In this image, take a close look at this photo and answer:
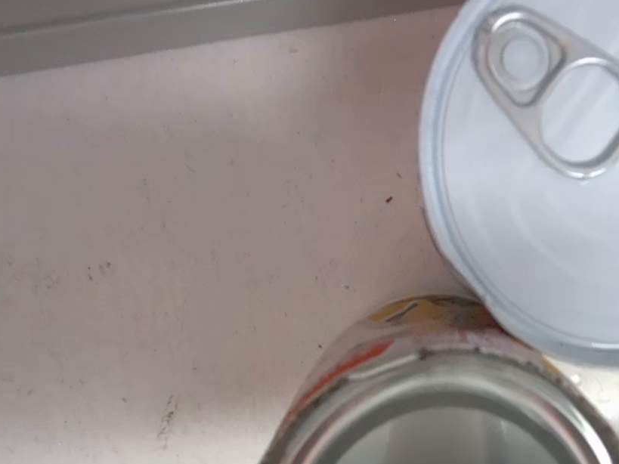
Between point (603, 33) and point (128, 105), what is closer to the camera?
point (603, 33)

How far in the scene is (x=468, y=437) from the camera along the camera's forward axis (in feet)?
0.24

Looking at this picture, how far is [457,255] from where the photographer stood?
8.8 centimetres

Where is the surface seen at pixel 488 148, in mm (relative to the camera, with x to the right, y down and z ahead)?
(32, -14, 86)

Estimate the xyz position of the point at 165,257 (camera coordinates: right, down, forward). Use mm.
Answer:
(-39, 7, 162)

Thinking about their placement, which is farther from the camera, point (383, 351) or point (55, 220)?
point (55, 220)

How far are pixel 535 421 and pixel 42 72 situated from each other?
160 millimetres

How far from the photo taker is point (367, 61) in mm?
150

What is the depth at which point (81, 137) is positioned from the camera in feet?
0.55

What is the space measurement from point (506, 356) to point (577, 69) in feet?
0.16

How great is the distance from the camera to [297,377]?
0.15 meters

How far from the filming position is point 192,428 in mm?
161

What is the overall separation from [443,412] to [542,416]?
0.02 meters

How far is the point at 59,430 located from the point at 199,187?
0.254 feet

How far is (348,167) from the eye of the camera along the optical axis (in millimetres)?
151

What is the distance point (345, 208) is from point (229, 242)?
0.114 feet

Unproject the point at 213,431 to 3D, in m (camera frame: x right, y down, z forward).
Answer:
(-0.026, 0.055, 0.160)

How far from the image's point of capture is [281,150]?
155 millimetres

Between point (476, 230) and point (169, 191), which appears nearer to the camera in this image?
point (476, 230)

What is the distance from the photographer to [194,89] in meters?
0.16

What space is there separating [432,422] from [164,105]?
0.12 metres
